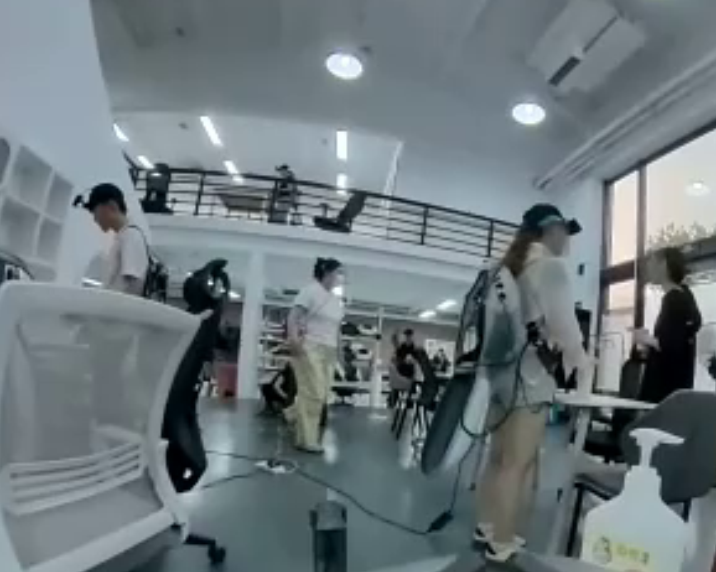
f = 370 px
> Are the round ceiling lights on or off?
Switched on
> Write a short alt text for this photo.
Several people stand and walk around a bright, high-ceilinged indoor space with an upper level.
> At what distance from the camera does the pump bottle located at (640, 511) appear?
around 0.24 m
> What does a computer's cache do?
It keeps recently or often used data close at hand so it can be reached faster.
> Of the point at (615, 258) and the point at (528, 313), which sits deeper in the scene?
the point at (615, 258)
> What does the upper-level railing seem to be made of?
Dark metal
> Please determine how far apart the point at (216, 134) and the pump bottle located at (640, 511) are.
around 8.92 m
